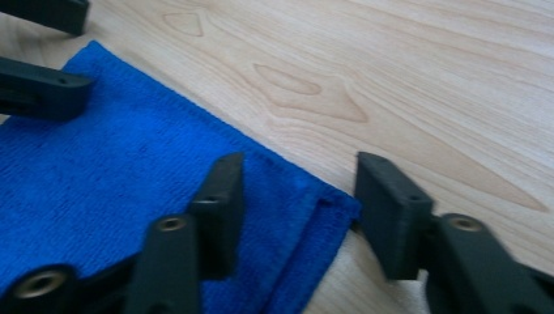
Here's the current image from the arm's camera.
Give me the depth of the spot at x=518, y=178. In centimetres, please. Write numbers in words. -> Eleven centimetres
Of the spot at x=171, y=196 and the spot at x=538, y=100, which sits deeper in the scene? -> The spot at x=538, y=100
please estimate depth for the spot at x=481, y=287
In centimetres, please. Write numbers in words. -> Five centimetres
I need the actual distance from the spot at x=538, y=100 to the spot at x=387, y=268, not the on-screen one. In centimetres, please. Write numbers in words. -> Eleven centimetres
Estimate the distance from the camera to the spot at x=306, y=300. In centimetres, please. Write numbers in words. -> Eight centimetres
